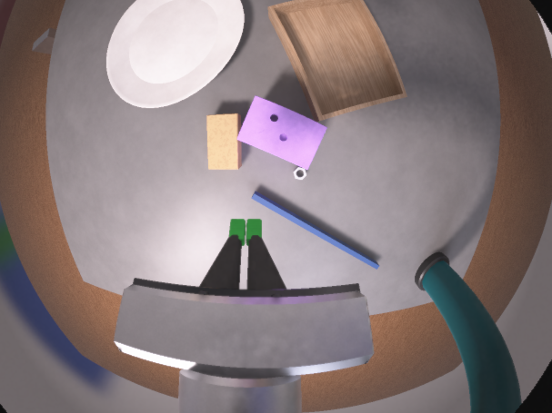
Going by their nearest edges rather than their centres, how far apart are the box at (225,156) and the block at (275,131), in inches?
0.2
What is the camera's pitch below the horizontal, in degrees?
70
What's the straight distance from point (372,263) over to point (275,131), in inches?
10.6
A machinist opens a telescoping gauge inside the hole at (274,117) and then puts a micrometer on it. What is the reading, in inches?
0.3
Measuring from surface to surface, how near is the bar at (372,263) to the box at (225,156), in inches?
1.6
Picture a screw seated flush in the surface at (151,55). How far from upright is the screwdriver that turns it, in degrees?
0
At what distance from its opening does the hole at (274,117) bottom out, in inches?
0.5
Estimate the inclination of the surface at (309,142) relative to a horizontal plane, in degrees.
0
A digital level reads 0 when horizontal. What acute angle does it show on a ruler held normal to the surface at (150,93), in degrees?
67
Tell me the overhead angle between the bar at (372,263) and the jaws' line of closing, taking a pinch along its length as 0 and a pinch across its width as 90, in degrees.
30
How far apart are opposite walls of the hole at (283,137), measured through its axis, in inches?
0.3
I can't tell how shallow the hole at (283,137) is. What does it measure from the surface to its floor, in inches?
0.2
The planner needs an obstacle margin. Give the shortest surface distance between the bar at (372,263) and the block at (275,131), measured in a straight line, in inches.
2.5
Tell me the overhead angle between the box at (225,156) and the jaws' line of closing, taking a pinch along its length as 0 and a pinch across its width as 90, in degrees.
90
